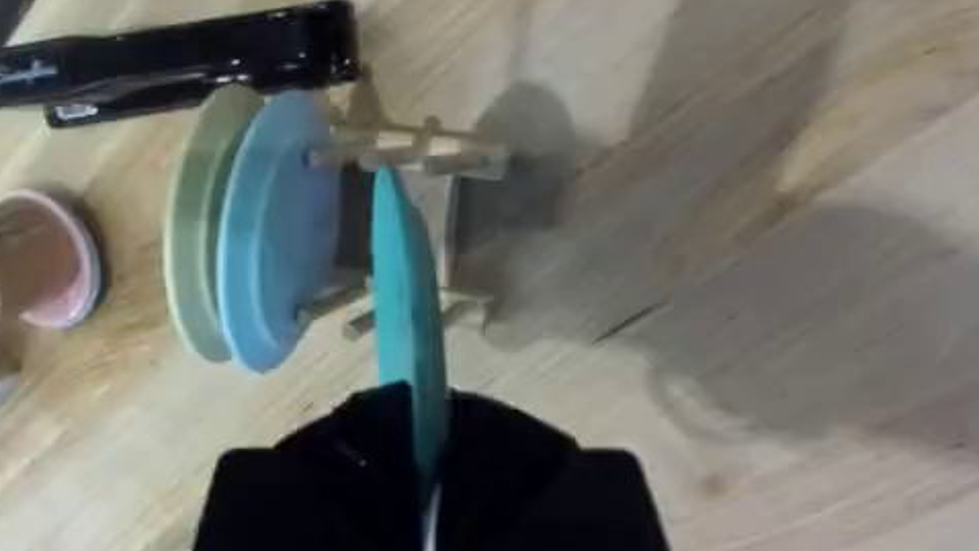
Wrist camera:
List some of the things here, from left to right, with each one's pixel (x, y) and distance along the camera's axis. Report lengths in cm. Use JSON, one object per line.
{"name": "pale green plate", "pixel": [195, 201], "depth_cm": 26.1}
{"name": "light blue plate", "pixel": [279, 216], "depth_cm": 27.6}

